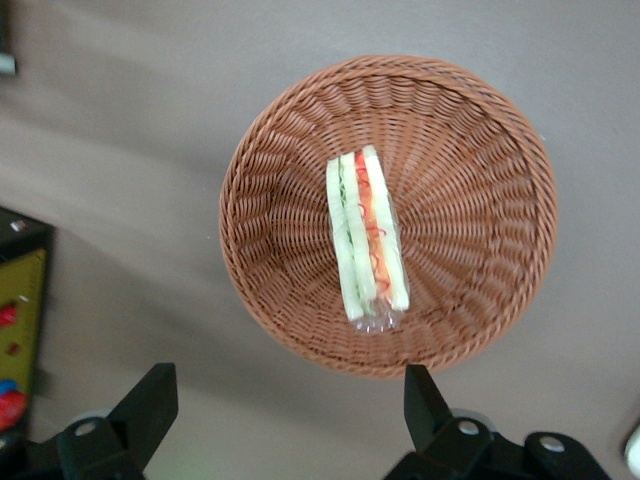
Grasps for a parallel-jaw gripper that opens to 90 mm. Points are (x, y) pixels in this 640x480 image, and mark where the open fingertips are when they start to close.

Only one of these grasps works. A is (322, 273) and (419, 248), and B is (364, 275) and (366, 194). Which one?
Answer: A

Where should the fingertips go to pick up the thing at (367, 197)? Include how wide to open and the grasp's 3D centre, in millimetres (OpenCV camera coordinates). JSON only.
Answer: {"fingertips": [[328, 260], [411, 245]], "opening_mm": 66, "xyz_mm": [36, 6, 305]}

